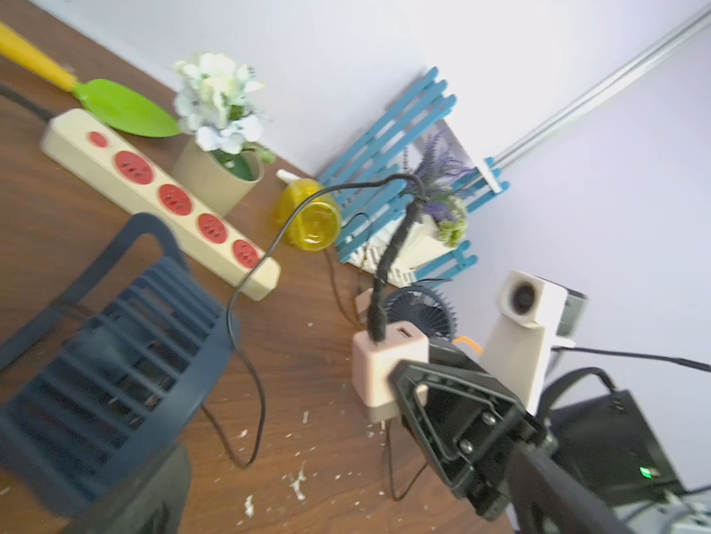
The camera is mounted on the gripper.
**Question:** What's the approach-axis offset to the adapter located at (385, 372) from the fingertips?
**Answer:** 0.085 m

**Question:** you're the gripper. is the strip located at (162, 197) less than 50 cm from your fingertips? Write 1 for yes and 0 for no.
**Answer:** 1

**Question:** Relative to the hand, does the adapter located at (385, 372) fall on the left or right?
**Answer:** Right

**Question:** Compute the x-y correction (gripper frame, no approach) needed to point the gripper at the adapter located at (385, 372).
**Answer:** 0.024 m right and 0.060 m down

